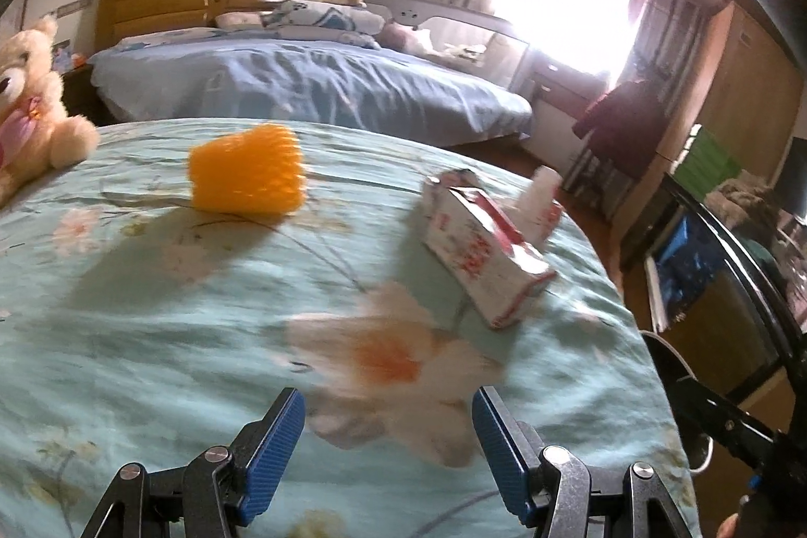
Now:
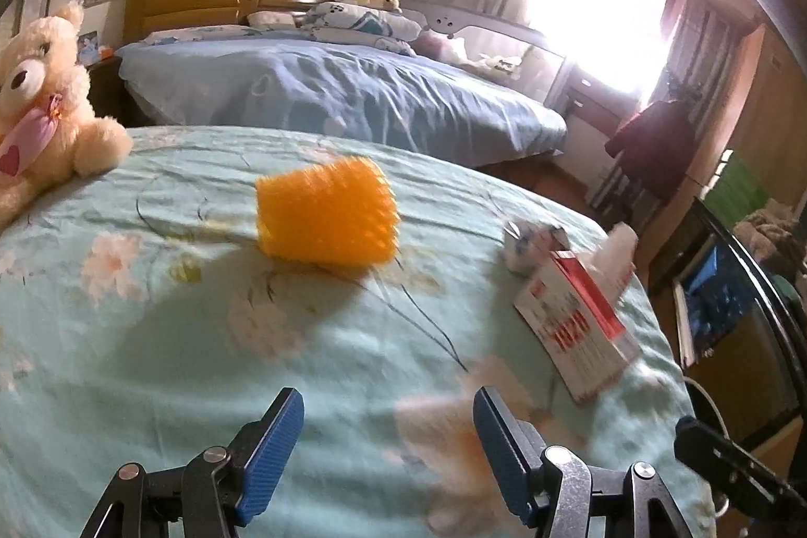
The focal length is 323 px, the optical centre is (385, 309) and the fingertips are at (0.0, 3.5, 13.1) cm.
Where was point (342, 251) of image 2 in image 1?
[255, 199]
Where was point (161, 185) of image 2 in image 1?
[121, 168]
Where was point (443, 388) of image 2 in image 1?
[338, 305]
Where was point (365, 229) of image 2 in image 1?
[273, 178]
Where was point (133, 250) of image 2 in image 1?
[95, 218]
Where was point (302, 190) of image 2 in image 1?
[221, 152]
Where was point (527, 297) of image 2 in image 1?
[436, 233]
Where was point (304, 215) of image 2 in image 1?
[222, 171]
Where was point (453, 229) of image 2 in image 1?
[373, 185]
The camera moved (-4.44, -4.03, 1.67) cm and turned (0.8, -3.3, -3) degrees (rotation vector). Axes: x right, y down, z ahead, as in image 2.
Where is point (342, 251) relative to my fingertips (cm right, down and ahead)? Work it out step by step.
Same point in image 1: (255, 199)
Lens distortion: too large to triangulate
Estimated depth ≈ 17.1 cm
Right of the camera = (x − centre x) × depth / focal length = (342 − 385) × 17.1 / 323 = -2.3 cm
Down from the camera = (y − centre y) × depth / focal length = (251 − 309) × 17.1 / 323 = -3.1 cm
From the fingertips = (right, down, depth) − fingertips = (-2.3, -3.1, 17.1) − (0.0, 3.5, 13.1) = (-2.3, -6.6, 4.0) cm
Between the fingers? no
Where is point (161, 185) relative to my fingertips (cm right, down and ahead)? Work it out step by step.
Same point in image 1: (121, 168)
Lens distortion: too large to triangulate
Estimated depth ≈ 20.8 cm
Right of the camera ≈ -18.8 cm
Down from the camera ≈ -10.4 cm
From the fingertips = (right, down, depth) − fingertips = (-18.8, -10.4, 20.8) − (0.0, 3.5, 13.1) = (-18.8, -13.9, 7.7) cm
Between the fingers? no
